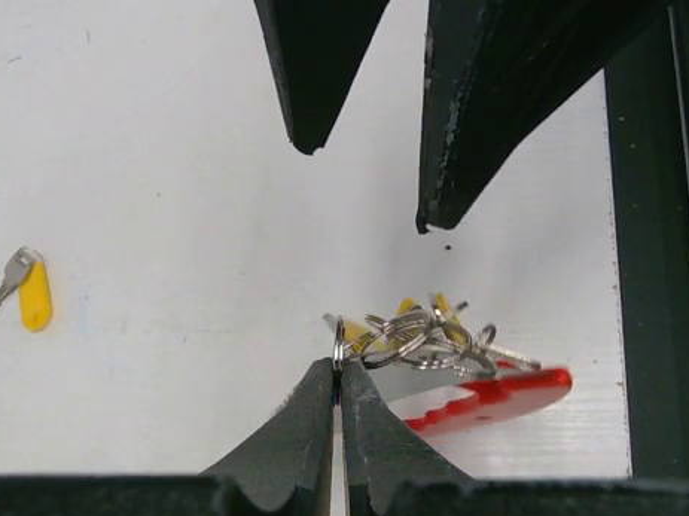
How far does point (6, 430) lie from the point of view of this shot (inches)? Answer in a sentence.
It's roughly 13.3 inches from the lens.

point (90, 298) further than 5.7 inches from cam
Yes.

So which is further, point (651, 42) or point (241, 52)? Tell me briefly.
point (241, 52)

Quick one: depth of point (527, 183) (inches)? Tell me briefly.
Close to 11.7 inches.

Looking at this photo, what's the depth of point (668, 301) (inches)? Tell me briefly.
Around 10.2 inches.

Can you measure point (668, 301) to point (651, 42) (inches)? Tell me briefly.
Roughly 5.5 inches in a straight line.

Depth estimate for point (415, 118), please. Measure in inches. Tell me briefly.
About 13.0 inches from the camera.

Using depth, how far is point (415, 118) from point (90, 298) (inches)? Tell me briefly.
Best guess: 8.7 inches.

